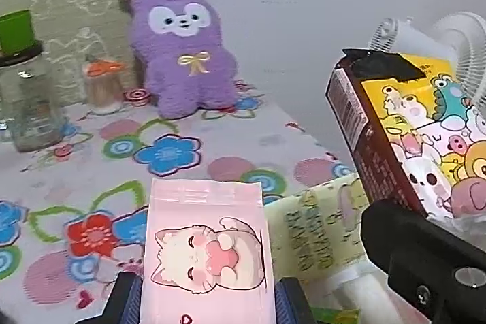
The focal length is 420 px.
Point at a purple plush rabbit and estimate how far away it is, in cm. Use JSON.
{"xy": [175, 26], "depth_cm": 56.2}
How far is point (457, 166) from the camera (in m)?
0.10
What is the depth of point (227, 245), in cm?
12.8
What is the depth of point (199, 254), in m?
0.12
